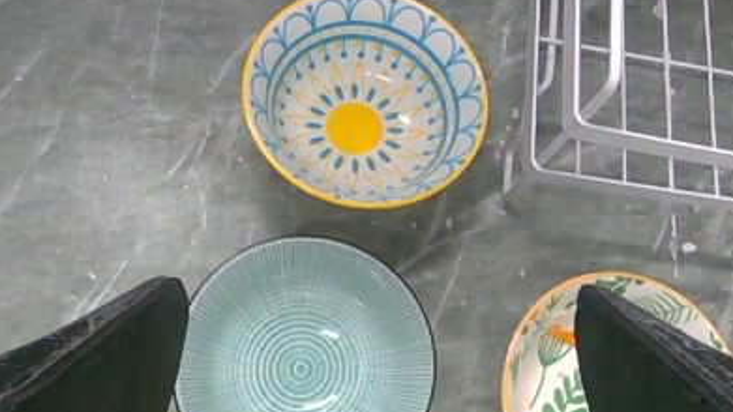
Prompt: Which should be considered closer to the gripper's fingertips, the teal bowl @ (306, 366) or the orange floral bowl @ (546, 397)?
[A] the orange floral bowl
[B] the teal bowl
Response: B

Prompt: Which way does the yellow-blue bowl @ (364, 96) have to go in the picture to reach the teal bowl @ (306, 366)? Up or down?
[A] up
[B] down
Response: B

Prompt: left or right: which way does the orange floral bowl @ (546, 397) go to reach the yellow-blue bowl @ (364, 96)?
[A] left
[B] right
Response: A

